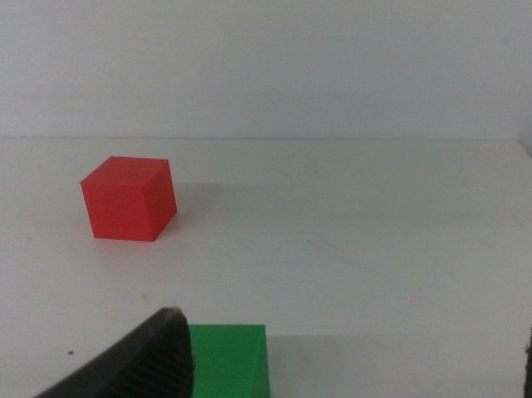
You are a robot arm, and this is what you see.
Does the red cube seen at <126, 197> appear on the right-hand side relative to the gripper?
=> no
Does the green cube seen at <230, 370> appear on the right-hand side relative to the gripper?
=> no
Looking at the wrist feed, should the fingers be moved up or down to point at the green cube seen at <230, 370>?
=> down
